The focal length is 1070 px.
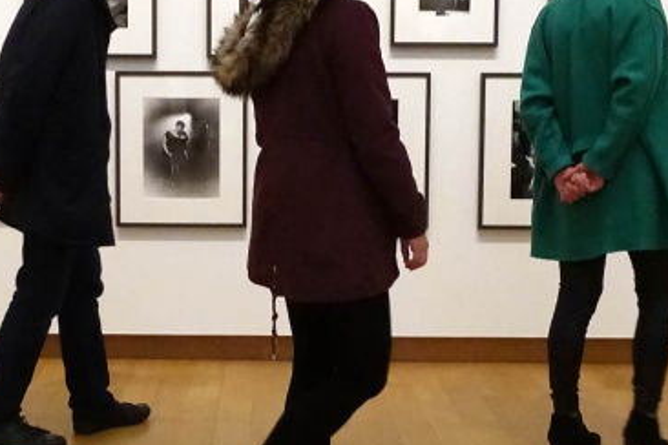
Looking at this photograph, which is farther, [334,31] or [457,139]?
[457,139]

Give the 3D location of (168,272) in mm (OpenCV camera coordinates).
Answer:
(-723, 218, 4697)

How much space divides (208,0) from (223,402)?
1.68m

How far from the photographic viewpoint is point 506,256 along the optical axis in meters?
4.73

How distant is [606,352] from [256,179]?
8.71 feet

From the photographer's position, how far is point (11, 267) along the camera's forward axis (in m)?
4.67

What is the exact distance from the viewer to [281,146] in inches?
100

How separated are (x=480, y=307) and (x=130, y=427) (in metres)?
1.70

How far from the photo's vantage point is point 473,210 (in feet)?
15.4

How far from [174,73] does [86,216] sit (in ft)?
4.51

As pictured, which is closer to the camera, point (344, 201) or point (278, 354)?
point (344, 201)

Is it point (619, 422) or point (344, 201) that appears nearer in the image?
point (344, 201)

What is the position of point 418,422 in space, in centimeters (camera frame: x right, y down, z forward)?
(30, 71, 391)

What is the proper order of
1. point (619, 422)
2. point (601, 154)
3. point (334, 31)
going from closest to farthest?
point (334, 31), point (601, 154), point (619, 422)

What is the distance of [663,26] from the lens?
3.29m

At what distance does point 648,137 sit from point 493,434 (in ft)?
3.86

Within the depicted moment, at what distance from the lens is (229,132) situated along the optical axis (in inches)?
182

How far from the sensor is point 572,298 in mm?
3502

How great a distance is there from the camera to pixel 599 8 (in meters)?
3.29

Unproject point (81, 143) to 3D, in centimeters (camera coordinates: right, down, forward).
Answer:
(-79, -25, 334)

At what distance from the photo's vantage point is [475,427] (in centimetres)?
387

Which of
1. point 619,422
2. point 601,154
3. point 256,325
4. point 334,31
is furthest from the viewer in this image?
point 256,325

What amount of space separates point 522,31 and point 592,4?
1.32 m
